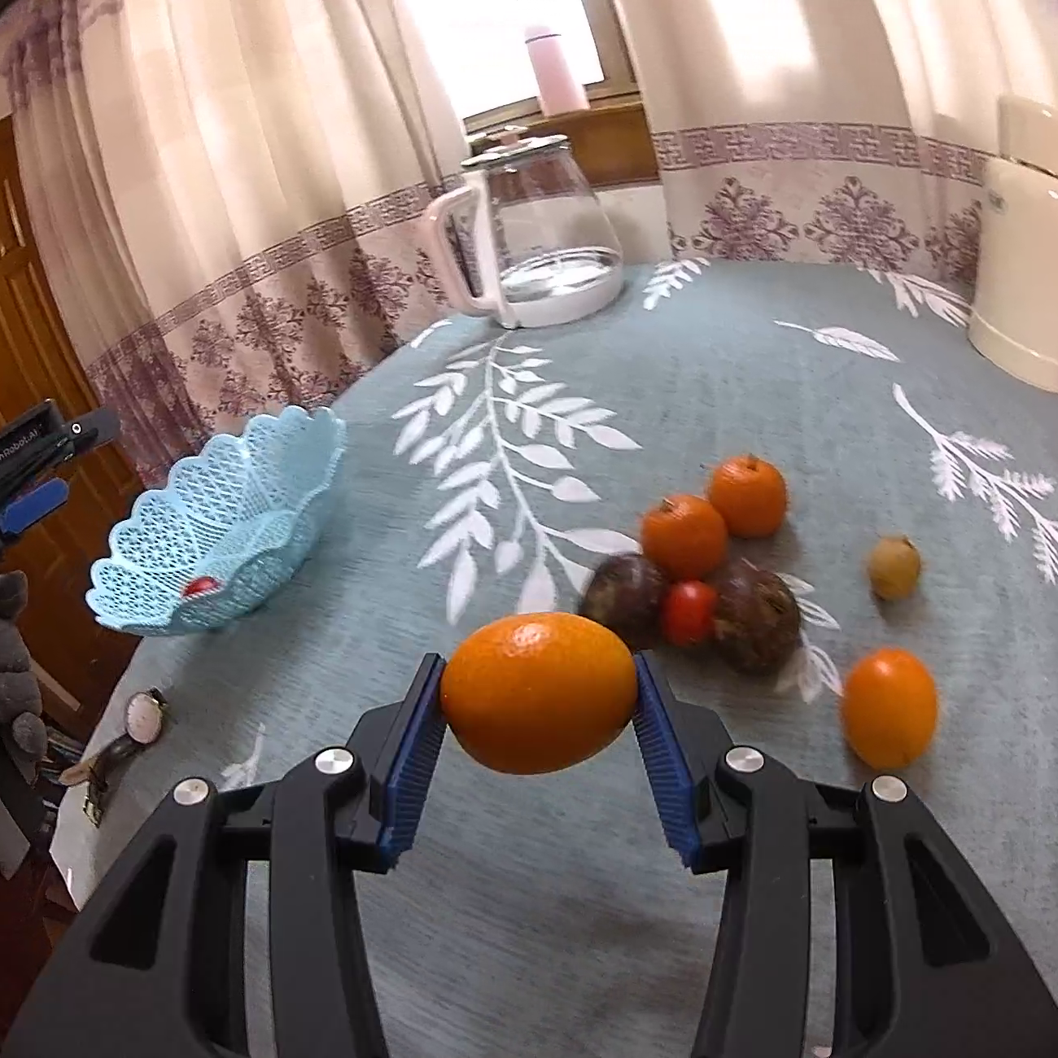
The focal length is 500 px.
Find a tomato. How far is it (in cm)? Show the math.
Pixel: (690, 601)
Edges: (683, 645), (692, 581)
Size in pixels = √((692 - 683)² + (645 - 581)²) = 65 px
True size ≈ 2.5 cm
Distance from the camera = focal length × true size / size in pixels = 500 × 2.5 / 65 = 19.2 cm
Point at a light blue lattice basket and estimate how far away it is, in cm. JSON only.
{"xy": [238, 516], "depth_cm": 35.0}
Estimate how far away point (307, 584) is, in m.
0.282
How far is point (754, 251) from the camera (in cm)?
51.8
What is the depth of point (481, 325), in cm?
52.3
